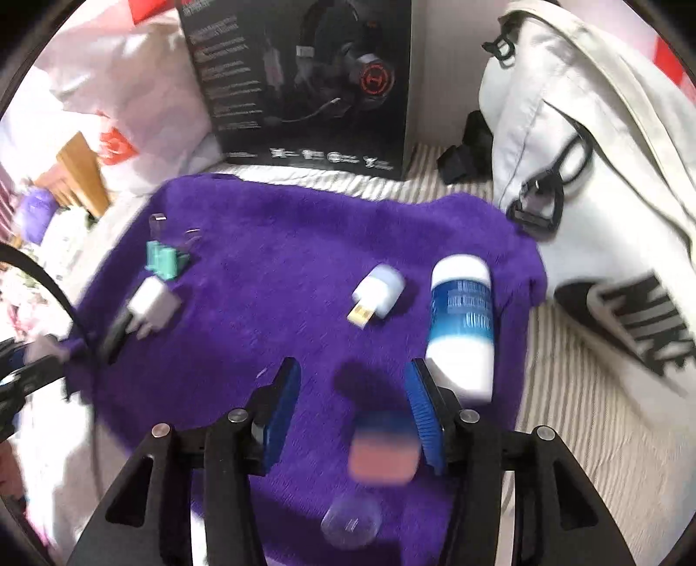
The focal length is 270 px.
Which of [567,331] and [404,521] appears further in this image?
[567,331]

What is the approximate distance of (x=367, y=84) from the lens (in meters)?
0.15

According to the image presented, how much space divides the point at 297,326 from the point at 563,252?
166 mm

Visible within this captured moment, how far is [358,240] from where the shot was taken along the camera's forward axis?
17.7 centimetres

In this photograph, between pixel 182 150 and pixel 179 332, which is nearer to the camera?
pixel 179 332

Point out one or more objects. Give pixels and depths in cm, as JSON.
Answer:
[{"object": "purple towel", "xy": [277, 244], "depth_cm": 19.1}, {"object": "blue bottle", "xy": [462, 323], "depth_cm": 11.9}]

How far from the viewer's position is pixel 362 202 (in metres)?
0.17

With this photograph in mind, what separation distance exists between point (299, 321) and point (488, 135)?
241mm

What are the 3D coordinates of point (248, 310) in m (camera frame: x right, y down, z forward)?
(-0.069, 0.009, 0.167)

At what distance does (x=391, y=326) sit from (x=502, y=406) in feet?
0.26

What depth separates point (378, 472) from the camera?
0.344 ft

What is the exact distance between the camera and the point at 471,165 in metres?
0.22

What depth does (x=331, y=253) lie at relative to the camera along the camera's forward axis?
0.18 metres

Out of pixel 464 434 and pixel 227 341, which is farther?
pixel 227 341

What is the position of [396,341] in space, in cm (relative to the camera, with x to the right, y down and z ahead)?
(2.5, 2.6, 15.1)

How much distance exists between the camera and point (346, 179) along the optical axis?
0.777 feet

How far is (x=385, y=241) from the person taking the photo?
0.17 meters

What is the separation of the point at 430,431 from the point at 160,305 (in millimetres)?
183
